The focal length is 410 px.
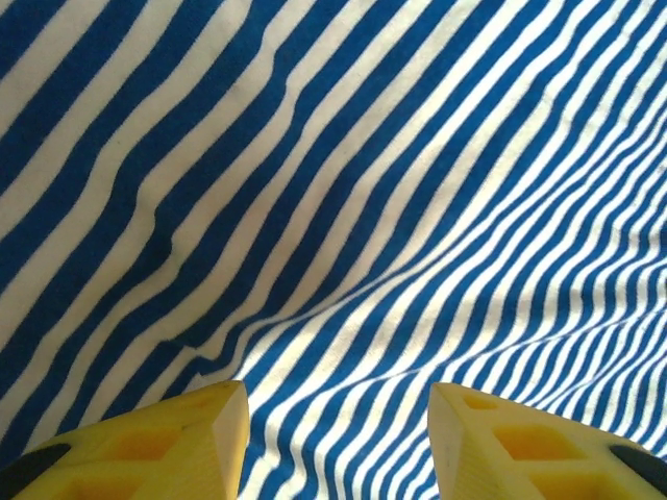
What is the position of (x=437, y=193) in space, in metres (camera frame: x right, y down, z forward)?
(0.030, -0.017, 0.115)

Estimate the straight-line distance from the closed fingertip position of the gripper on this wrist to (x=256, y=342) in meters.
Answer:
0.027

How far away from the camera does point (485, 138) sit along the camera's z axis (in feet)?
0.382

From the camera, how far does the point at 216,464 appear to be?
71 millimetres

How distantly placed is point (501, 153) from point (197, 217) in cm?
8.7

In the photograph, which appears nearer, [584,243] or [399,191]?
[399,191]

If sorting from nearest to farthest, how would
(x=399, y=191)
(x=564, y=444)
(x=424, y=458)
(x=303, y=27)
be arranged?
(x=564, y=444) < (x=303, y=27) < (x=399, y=191) < (x=424, y=458)

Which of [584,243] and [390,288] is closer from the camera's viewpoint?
[390,288]

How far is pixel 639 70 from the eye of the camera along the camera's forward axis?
0.436 feet

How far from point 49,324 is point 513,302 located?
13.3 cm

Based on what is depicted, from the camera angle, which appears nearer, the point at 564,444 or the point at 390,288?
the point at 564,444

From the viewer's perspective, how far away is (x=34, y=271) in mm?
81

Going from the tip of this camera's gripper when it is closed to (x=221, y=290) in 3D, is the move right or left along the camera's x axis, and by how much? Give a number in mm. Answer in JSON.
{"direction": "left", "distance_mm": 28}

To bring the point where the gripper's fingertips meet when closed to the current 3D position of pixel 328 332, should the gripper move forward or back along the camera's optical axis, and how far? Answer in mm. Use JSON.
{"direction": "forward", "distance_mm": 20}

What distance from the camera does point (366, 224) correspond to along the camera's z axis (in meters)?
0.109

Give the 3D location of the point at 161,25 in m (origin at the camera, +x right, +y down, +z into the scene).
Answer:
(-0.032, -0.043, 0.078)

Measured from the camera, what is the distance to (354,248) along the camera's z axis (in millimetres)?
110

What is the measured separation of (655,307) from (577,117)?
101mm

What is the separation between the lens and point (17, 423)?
8.8 cm

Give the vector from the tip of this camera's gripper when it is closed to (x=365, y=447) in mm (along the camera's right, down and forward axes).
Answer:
(9, 29, 39)

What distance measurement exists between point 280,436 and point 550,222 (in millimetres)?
110

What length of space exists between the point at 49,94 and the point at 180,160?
0.082 feet

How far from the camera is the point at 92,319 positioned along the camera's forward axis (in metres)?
0.088

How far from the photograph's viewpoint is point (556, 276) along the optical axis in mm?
146

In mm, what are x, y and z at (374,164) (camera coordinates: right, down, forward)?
(11, -22, 105)

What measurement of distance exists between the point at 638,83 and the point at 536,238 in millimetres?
60

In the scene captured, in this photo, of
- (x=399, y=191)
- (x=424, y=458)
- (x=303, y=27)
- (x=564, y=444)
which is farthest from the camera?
(x=424, y=458)
